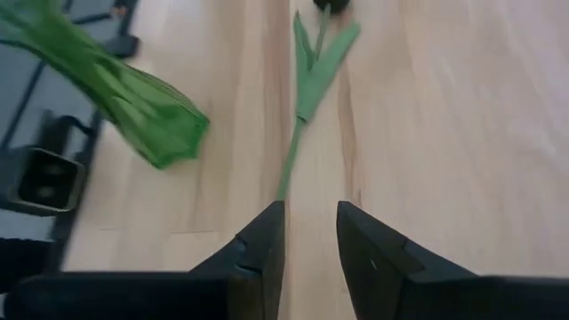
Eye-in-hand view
How far are you from the thin green-stemmed black tulip @ (306, 89)? Measure from the fingertips.
A) 27.1 cm B) 13.9 cm
B
